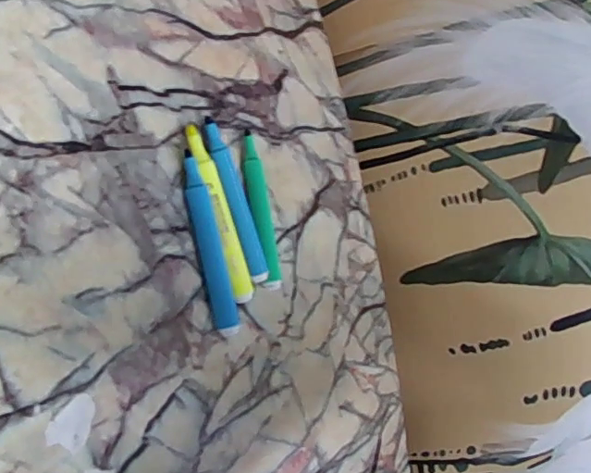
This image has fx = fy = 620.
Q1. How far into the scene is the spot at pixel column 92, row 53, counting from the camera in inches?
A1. 13.0

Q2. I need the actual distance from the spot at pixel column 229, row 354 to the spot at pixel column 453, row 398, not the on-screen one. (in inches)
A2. 18.8

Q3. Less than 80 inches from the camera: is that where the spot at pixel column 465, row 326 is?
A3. Yes

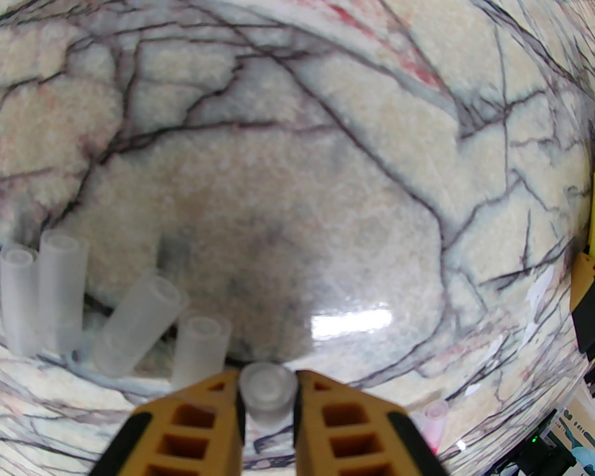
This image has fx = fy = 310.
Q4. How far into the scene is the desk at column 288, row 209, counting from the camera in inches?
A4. 3.4

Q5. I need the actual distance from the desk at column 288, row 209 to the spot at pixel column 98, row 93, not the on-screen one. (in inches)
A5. 2.5

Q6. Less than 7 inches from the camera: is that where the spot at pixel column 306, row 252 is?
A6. Yes

